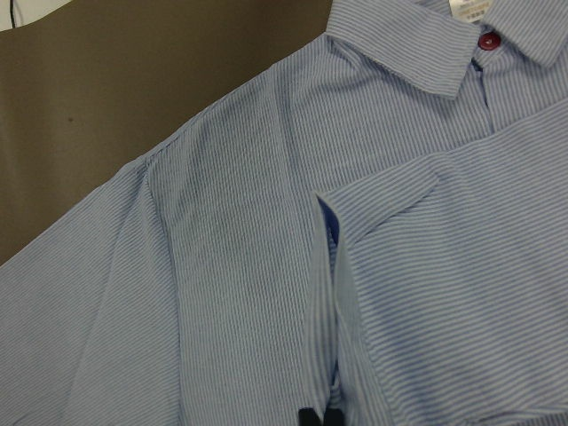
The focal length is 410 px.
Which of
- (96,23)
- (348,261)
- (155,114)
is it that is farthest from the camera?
(96,23)

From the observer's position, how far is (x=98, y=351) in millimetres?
337

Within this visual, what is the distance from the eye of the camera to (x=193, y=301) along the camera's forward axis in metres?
0.314

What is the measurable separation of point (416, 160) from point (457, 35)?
0.086 meters

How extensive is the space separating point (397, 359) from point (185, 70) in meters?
0.271

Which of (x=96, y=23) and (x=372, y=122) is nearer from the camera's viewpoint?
(x=372, y=122)

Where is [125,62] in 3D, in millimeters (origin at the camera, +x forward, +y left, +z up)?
(360, 140, 131)

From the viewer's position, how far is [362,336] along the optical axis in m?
0.195

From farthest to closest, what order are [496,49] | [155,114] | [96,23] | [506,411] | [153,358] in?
[96,23] → [155,114] → [153,358] → [496,49] → [506,411]

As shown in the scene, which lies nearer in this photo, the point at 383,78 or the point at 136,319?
the point at 383,78

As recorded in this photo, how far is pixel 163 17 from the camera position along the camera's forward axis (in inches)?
13.86

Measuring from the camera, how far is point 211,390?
0.300 meters

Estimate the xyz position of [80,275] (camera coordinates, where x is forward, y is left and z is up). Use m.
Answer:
(0.351, 0.175, -0.055)

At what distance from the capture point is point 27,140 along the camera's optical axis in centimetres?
38.8

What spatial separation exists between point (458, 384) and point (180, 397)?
0.644 ft

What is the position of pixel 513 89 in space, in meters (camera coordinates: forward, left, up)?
(0.257, -0.143, 0.077)

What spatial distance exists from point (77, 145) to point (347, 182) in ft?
0.811

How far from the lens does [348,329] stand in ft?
0.636

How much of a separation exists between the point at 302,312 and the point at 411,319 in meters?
0.072

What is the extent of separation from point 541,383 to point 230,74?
0.296m

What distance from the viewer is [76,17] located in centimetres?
38.5

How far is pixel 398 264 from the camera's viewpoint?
0.265 metres

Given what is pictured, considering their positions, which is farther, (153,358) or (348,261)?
(153,358)
